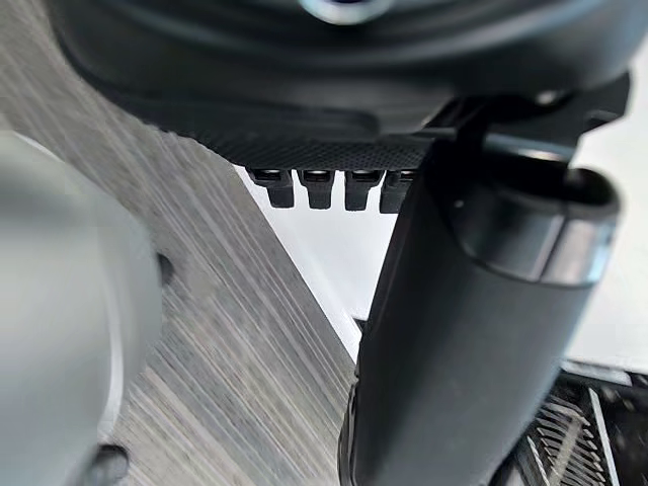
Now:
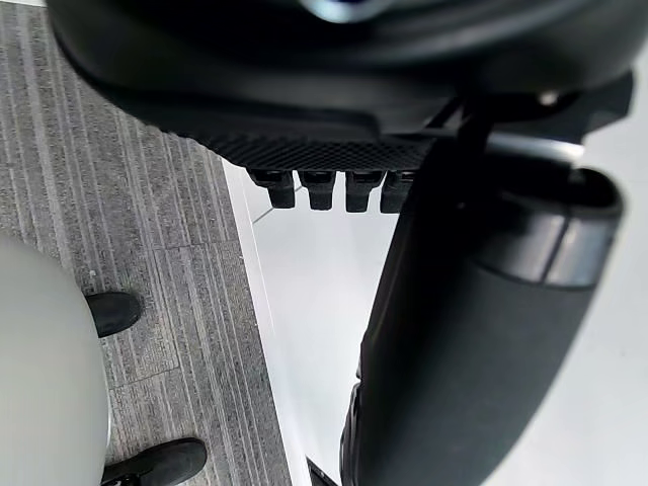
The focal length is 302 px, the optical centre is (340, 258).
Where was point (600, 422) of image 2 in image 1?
[614, 151]
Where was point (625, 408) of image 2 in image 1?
[632, 130]
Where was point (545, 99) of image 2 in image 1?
on the gripper
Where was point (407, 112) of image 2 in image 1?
on the gripper
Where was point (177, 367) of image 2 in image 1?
[221, 283]
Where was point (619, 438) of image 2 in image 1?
[629, 156]
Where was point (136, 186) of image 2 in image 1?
[103, 122]
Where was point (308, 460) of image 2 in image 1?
[357, 318]
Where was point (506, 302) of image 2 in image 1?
on the gripper
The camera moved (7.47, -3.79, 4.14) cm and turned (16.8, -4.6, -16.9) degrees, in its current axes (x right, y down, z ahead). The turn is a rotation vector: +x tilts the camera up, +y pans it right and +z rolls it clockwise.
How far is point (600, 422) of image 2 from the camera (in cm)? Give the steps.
Same point in image 1: (614, 151)
Lens distortion: small
Corrected for the turn = (614, 151) rotated by (-16.8, 4.6, 16.9) degrees = (663, 329)
Parallax in y = 329 − 422 = -93 px
Pixels from centre = 329 − 258 = 71 px
Depth = (focal length × move down − pixels from centre × move ahead) / parallax = (302 × (-3.79) − 71 × 4.14) / (-93) = (-1144.58 − 293.94) / (-93) = -1438.52 / (-93) = 15.5 cm
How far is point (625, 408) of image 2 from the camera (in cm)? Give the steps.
Same point in image 1: (632, 130)
Lens distortion: small
Corrected for the turn = (632, 130) rotated by (-16.8, 4.6, 16.9) degrees = (683, 313)
Parallax in y = 313 − 408 = -95 px
Pixels from centre = 313 − 258 = 55 px
Depth = (focal length × move down − pixels from centre × move ahead) / parallax = (302 × (-3.79) − 55 × 4.14) / (-95) = (-1144.58 − 227.7) / (-95) = -1372.28 / (-95) = 14.4 cm
